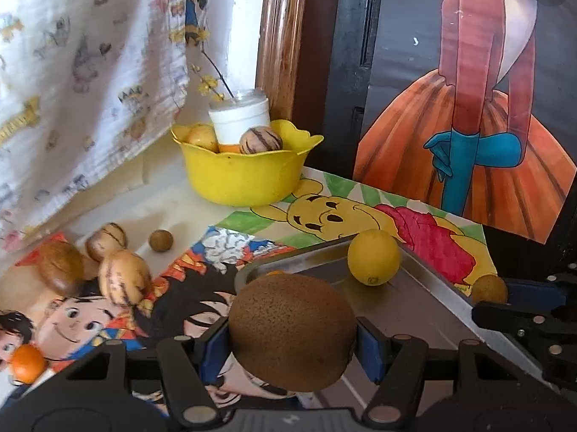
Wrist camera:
Were the two exactly the same model, which would appear bigger in this gripper's view, the kiwi located at 292,328 or the white jar located at 236,114?
the kiwi
Sliding the camera sideways to centre the metal tray located at 417,303, which way should it move, left or right?
right
Would the metal tray located at 417,303 sit on the left once the photo is rotated through 180 degrees?
yes
